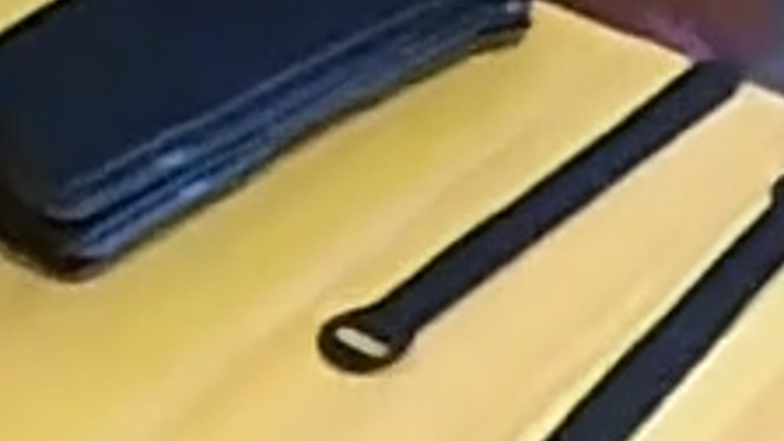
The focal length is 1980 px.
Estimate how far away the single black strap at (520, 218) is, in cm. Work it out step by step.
Edge pixels: (327, 365), (739, 76)
True span ≈ 16.0 cm
Span in pixels = √((739 - 327)² + (365 - 76)²) = 503 px
Depth = focal length × true span / span in pixels = 1980 × 16.0 / 503 = 63.0 cm
